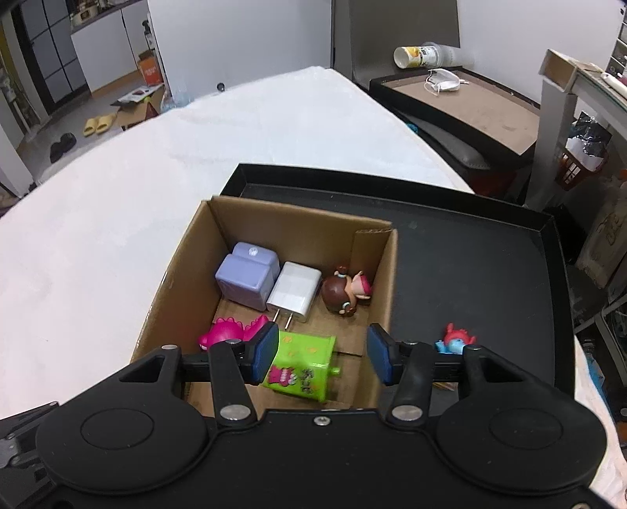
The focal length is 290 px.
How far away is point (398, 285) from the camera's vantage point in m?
0.293

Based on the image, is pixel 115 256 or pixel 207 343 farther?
pixel 115 256

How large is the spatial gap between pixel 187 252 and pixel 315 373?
0.435 ft

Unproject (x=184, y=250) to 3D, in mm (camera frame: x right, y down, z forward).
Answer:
(-105, -6, 204)

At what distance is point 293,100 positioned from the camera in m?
0.499

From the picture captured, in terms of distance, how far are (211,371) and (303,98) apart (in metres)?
0.547

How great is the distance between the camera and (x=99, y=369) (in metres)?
0.239

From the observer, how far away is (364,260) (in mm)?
246

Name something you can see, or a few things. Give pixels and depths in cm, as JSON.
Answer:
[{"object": "brown-haired figurine", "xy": [345, 293], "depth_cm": 25.1}, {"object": "side table", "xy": [470, 101], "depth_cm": 57.5}, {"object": "purple block", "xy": [247, 280], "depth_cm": 23.8}, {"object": "cardboard box", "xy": [184, 274], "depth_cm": 20.8}, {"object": "green cartoon-printed box", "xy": [303, 368], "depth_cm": 19.8}, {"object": "white charger", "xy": [294, 297], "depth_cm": 25.5}]

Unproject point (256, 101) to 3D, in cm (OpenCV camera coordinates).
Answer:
(-13.1, -30.8, 50.4)

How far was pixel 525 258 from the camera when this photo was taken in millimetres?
303

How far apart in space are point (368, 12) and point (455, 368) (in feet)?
2.686

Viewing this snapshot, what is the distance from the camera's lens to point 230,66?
1239 mm

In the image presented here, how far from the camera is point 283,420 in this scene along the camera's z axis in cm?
5.5

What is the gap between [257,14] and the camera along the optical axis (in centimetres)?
105.4

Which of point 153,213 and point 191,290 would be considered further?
point 153,213

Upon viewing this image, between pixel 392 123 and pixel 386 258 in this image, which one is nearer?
pixel 386 258

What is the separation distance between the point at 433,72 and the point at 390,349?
0.795m
